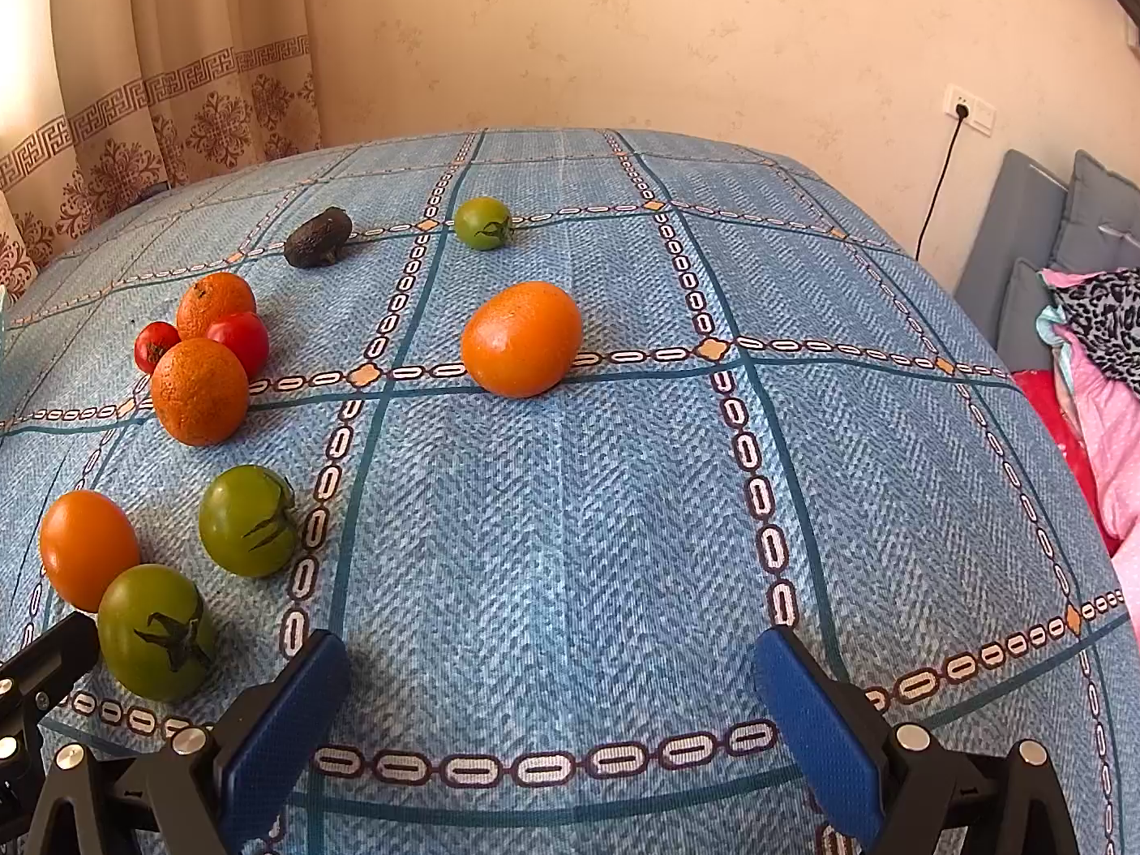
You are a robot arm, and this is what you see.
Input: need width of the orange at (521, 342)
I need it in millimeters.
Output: around 39 mm
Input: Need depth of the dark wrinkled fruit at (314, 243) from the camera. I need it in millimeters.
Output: around 205 mm
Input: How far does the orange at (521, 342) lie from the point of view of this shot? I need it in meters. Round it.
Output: around 0.14 m
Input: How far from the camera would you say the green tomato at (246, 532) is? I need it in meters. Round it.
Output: around 0.11 m
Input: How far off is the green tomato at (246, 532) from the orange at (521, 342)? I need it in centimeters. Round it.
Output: around 9 cm
